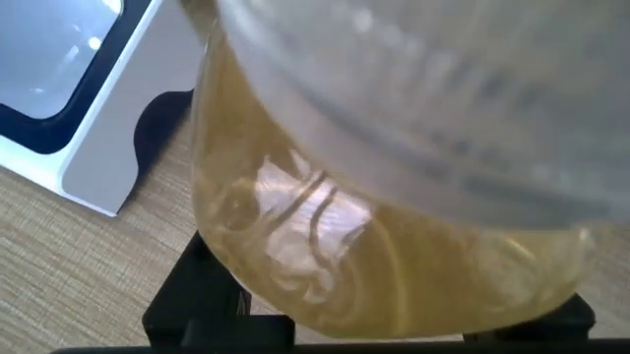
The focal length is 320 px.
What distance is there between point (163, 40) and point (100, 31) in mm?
28

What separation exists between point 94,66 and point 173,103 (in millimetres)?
40

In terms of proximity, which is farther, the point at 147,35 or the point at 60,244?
the point at 60,244

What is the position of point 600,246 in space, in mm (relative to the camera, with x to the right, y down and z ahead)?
(159, 40, 179)

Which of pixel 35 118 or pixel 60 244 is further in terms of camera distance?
pixel 60 244

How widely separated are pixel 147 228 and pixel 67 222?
45 mm

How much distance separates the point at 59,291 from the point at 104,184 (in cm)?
7.1

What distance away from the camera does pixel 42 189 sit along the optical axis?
183 mm

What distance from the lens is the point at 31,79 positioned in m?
0.139

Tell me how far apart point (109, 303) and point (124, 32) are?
13.5cm

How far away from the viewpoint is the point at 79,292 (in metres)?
0.169

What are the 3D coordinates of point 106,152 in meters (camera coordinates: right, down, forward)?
(-0.092, -0.010, 0.142)

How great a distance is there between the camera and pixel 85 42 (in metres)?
0.141

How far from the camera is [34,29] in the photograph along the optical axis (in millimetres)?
144

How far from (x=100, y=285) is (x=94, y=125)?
0.302 feet

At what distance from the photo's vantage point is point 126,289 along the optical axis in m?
0.170

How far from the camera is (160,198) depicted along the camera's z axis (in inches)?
7.21

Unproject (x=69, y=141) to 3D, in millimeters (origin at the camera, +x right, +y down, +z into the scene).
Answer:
(-99, -13, 129)

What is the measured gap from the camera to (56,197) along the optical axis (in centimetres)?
18.1

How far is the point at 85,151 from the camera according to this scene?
0.434 ft
